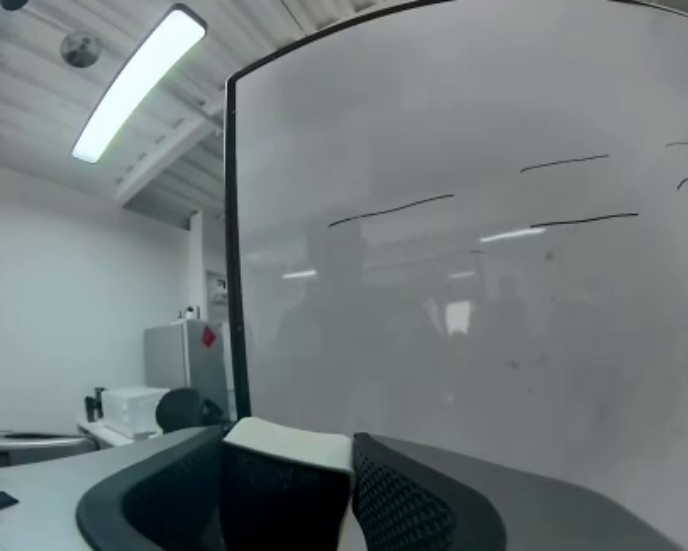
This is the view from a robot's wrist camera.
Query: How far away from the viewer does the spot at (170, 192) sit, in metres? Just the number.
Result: 2.46
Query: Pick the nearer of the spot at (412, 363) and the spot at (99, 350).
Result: spot at (412, 363)
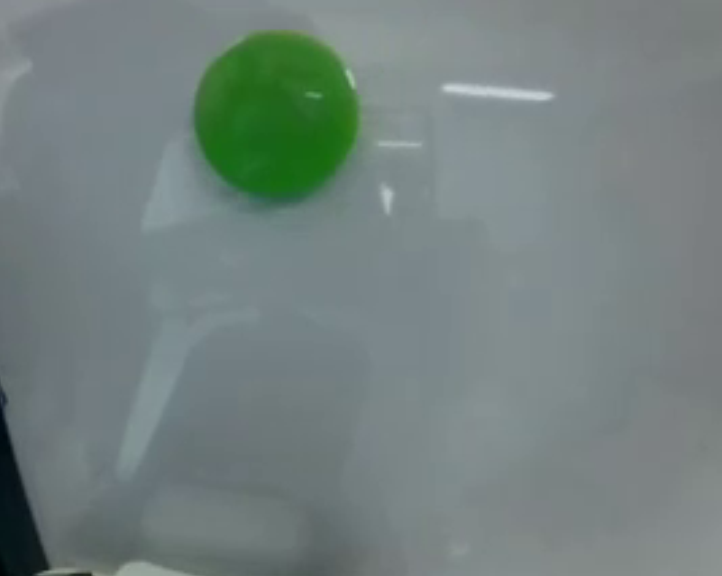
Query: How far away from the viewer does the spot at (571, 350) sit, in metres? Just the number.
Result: 0.12
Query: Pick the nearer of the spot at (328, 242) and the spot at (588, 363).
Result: spot at (328, 242)
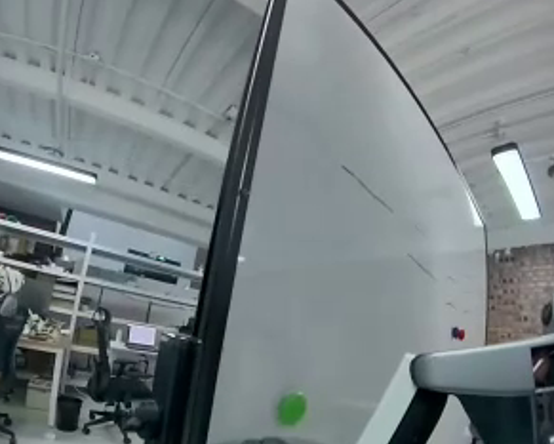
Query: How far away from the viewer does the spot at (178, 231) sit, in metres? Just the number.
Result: 4.25
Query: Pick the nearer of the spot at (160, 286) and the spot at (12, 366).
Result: spot at (12, 366)
